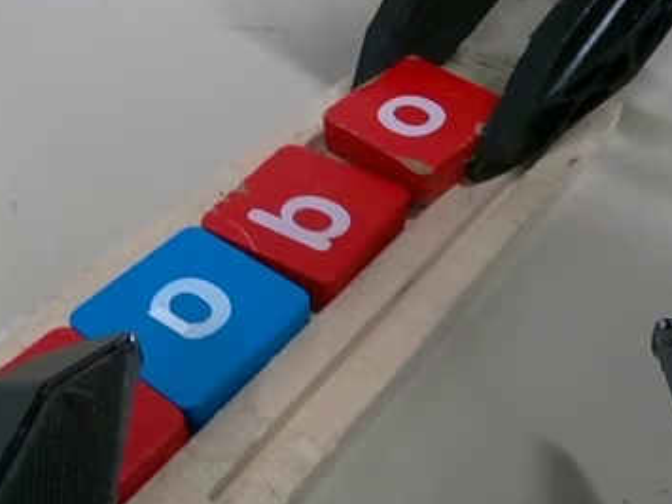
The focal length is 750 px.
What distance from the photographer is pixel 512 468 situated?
0.121 metres

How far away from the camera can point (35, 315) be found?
5.46 inches

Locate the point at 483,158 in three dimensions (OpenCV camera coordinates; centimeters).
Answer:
(3.2, -2.0, 16.4)

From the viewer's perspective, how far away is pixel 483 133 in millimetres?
165

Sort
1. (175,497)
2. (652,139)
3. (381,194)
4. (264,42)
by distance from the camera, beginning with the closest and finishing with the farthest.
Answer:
(175,497) < (381,194) < (652,139) < (264,42)

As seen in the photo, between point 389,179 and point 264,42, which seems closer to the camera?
point 389,179

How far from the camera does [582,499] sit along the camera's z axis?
0.386ft

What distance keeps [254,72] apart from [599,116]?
0.091 m

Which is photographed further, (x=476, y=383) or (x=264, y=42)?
(x=264, y=42)

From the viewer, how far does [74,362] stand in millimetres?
86

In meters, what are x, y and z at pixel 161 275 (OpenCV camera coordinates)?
(-0.033, 0.004, 0.140)

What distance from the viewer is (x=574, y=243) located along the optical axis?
0.160m

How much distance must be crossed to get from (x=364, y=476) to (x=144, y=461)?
0.035 meters

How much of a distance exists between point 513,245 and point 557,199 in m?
0.019

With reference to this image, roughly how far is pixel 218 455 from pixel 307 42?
137mm

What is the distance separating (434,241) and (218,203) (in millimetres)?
45

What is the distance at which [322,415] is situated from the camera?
12.7 centimetres

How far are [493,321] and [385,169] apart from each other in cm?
4.1

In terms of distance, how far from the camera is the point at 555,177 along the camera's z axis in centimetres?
17.4

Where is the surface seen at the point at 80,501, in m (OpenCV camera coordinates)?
(-0.028, 0.027, 0.079)

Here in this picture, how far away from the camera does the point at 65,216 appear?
16.5 cm

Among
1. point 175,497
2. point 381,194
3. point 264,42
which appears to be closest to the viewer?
point 175,497
